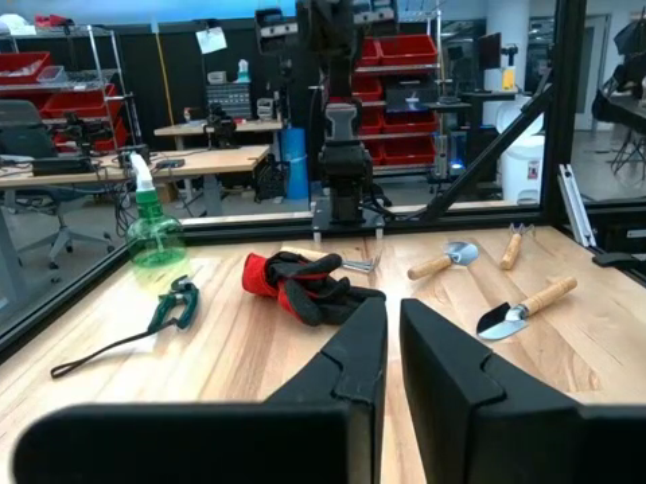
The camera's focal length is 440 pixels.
Q1. camera to the spot at 498,363 distance pls
I need it in mm.
A1. 68 millimeters

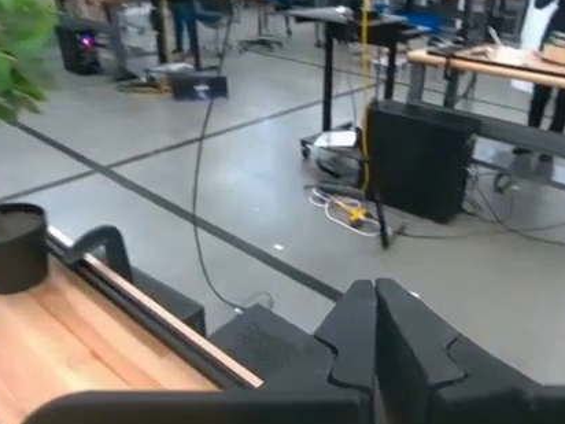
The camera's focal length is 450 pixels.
Q2. camera to the spot at 254,330 distance pls
I need it in mm.
A2. 842 millimeters

